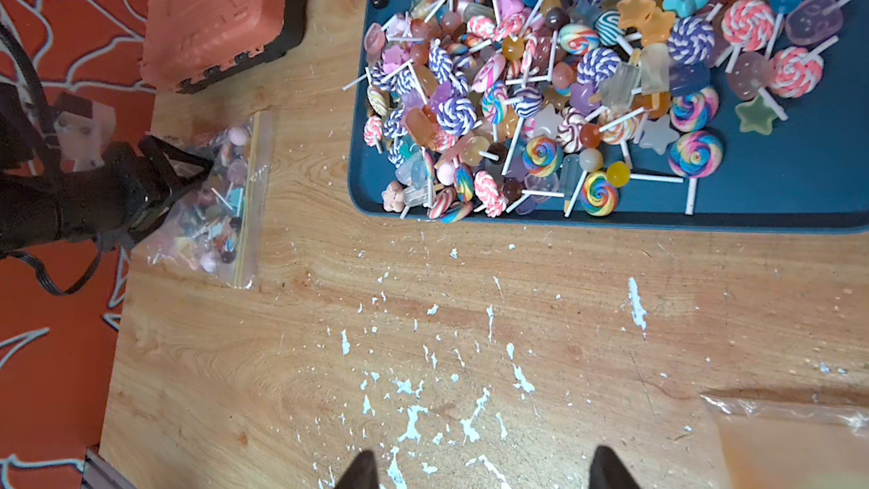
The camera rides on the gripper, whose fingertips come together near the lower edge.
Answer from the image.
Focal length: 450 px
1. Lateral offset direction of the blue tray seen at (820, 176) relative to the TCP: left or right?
right
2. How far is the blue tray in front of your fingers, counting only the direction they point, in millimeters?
approximately 147 mm
